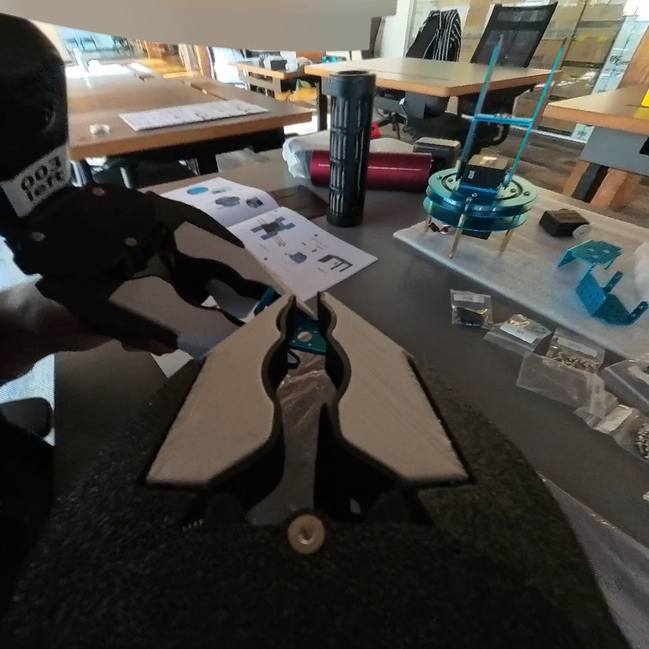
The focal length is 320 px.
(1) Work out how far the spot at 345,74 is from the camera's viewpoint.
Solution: about 372mm
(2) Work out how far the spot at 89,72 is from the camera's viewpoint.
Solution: about 2791mm
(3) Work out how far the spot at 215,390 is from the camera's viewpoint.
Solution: about 82mm
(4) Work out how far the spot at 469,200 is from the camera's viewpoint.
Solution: about 366mm
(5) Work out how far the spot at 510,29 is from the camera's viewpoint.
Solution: about 1973mm
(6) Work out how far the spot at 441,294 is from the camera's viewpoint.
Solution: about 369mm
